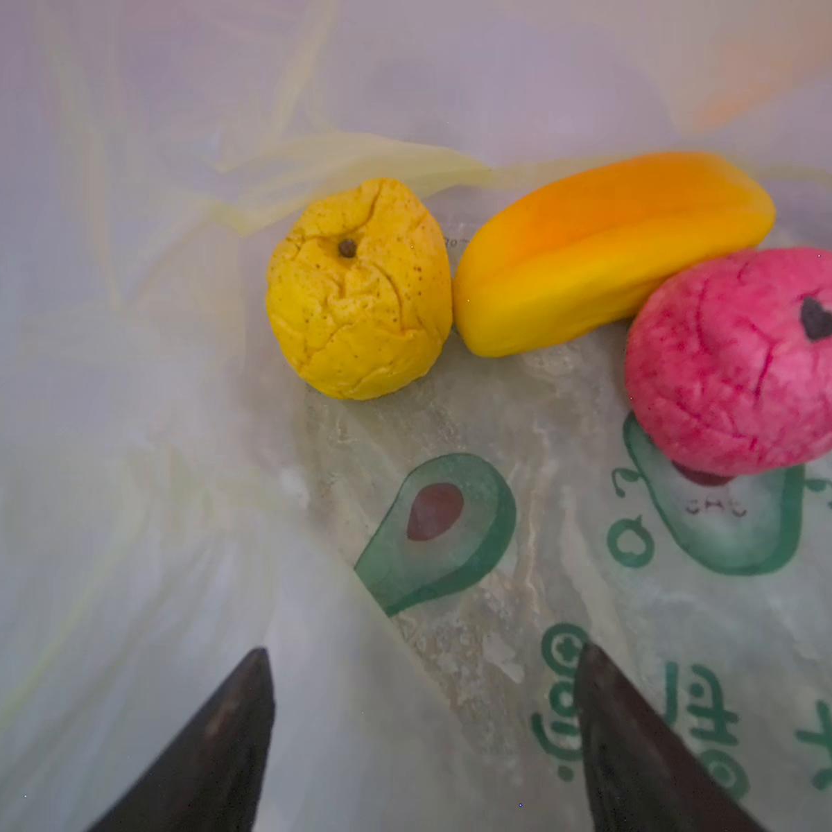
### With a reach of 4 inches from the fingertips, would the gripper be unable to touch the long yellow fruit near (x=565, y=264) without moving the arm?
a. Yes
b. No
a

### Select right or left: which side of the long yellow fruit near (x=565, y=264) is the lemon near (x=357, y=270) on in the image?
a. right
b. left
b

